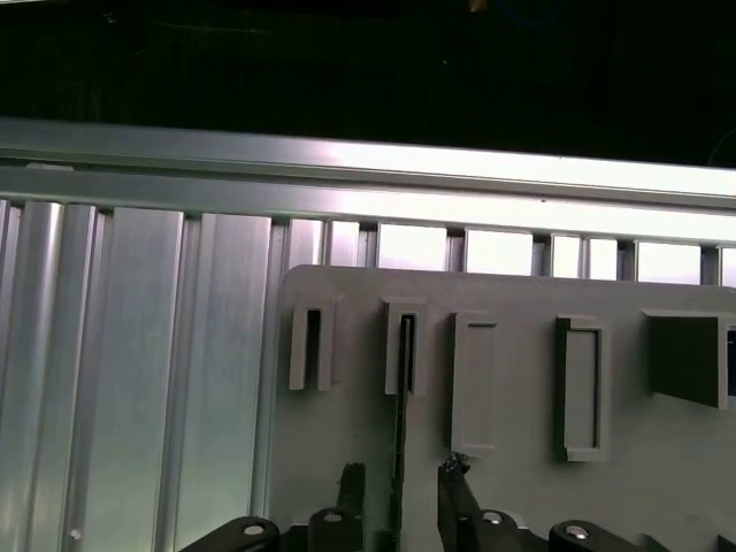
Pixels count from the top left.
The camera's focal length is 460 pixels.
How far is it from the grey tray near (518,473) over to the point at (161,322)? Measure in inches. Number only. 6.6
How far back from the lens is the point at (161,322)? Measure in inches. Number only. 7.8
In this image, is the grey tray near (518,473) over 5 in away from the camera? Yes.
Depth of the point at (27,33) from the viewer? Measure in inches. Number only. 36.6
